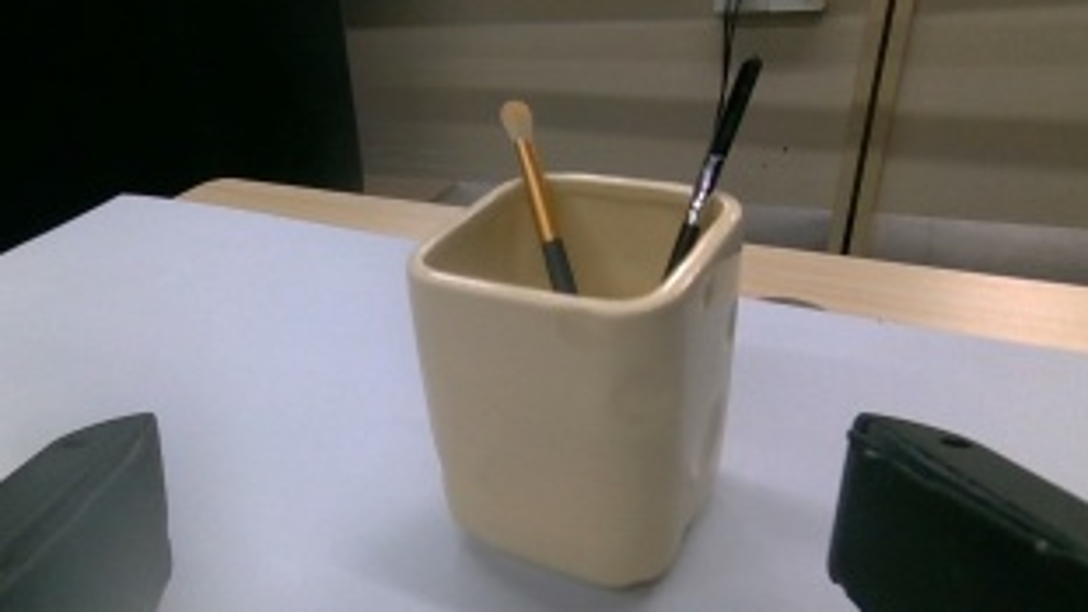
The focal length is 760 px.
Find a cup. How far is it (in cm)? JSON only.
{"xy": [575, 382], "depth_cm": 20.1}
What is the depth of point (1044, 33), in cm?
111.1
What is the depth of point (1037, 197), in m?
1.221
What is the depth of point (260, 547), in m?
0.291
